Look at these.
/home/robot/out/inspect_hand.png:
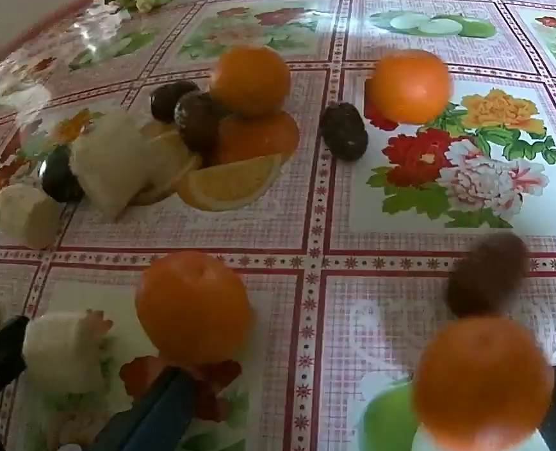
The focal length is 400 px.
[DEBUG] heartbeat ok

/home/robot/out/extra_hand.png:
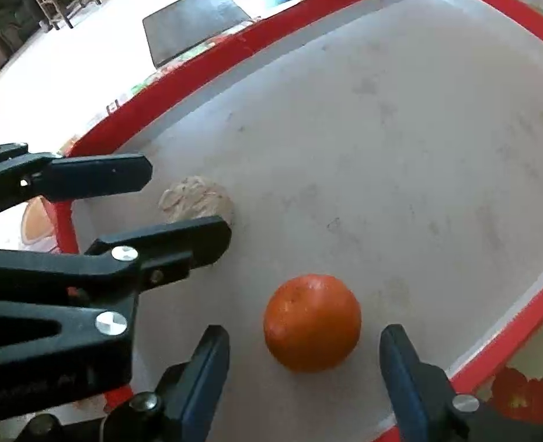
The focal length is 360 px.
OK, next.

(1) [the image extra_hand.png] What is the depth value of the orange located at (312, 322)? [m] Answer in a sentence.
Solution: The z-distance from the camera to the orange located at (312, 322) is 0.105 m.
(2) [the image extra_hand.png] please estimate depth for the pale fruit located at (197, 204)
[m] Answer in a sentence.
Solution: From the lens, the pale fruit located at (197, 204) is about 0.143 m away.
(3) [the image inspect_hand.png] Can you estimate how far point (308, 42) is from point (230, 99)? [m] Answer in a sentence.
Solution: Measured in 3D, the distance from point (230, 99) to point (308, 42) is 0.086 m.
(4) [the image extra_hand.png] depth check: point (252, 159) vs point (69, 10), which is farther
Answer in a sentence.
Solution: Comparing how far point (252, 159) and point (69, 10) are from the camera, the farther is point (69, 10).
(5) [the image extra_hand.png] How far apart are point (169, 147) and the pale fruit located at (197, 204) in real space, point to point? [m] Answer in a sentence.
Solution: The 3D distance between point (169, 147) and the pale fruit located at (197, 204) comes to 0.069 m.
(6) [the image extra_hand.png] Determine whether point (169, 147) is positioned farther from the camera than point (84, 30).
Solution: No.
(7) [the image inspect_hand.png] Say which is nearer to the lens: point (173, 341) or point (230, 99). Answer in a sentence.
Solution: Comparing point (173, 341) and point (230, 99), the smaller distance from the camera belongs to point (173, 341).
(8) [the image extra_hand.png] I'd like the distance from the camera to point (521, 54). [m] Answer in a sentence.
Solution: The depth of point (521, 54) is 0.169 m.
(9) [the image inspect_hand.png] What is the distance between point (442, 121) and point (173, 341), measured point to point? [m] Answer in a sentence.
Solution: distance from point (442, 121) to point (173, 341) is roughly 0.141 m
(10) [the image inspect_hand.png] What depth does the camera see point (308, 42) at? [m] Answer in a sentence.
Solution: Point (308, 42) is at a depth of 0.219 m.
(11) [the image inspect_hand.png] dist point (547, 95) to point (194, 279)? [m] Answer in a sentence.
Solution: Measured point to point, point (547, 95) and point (194, 279) are 0.190 m apart.
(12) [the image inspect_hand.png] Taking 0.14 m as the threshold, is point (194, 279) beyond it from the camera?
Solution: No.
